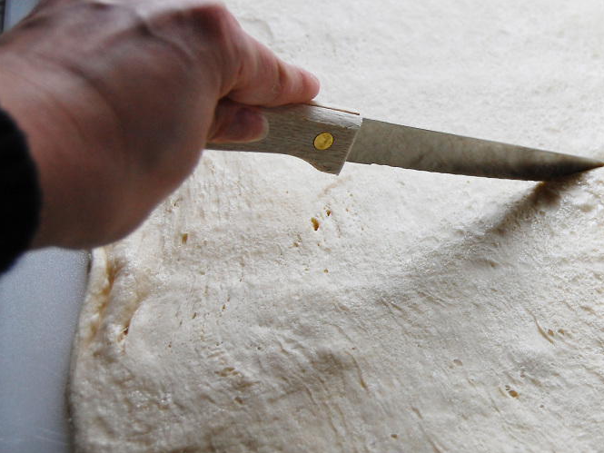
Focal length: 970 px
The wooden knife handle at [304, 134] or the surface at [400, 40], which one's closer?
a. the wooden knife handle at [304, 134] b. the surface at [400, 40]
a
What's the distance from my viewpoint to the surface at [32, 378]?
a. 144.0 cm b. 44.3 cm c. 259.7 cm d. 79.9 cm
b
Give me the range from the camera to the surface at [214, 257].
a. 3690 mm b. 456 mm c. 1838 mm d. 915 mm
b
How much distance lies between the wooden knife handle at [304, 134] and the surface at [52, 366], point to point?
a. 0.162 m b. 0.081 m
a
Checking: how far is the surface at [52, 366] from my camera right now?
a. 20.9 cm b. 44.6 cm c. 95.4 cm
b
